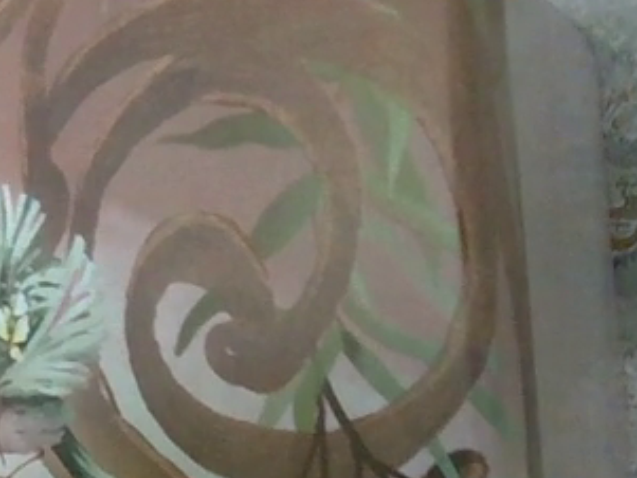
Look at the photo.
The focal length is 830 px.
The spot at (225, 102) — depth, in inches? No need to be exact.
3 inches

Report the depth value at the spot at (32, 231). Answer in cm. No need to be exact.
9 centimeters

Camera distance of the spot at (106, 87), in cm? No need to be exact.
9 centimeters

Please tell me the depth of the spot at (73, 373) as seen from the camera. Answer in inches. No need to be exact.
4 inches

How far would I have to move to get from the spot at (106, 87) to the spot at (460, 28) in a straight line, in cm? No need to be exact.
4 centimeters

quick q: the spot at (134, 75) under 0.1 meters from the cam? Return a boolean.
true

